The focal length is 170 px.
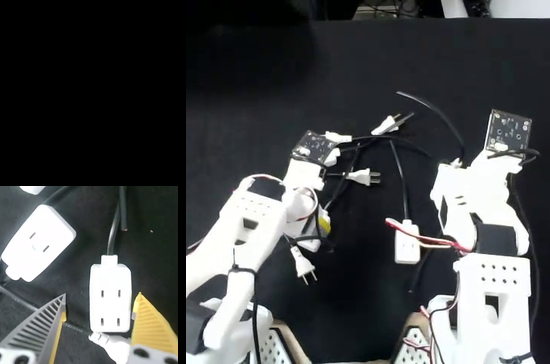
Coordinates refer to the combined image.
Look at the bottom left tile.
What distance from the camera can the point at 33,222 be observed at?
4.13 inches

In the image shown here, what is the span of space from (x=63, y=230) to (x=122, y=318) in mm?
72

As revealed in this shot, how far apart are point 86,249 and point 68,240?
2.5cm

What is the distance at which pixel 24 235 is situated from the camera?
0.107 meters

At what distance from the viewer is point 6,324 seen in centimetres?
14.6

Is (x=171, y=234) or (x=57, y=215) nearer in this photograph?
(x=57, y=215)

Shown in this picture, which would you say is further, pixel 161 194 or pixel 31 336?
pixel 161 194

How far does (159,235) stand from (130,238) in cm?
2.1

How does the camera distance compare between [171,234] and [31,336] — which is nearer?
[31,336]

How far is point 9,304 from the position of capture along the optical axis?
141 mm

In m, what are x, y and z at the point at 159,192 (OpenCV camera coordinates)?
(0.049, -0.058, 0.122)

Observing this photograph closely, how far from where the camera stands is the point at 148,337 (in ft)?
0.289

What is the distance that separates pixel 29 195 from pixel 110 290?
0.088 m

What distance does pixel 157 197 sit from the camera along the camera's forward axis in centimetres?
12.3

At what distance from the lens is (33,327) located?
91 mm

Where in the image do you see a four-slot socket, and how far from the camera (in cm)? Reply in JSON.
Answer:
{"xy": [110, 297], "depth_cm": 11.6}

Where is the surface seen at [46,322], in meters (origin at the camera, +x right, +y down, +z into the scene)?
(-0.025, 0.027, 0.097)

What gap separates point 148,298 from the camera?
0.144m
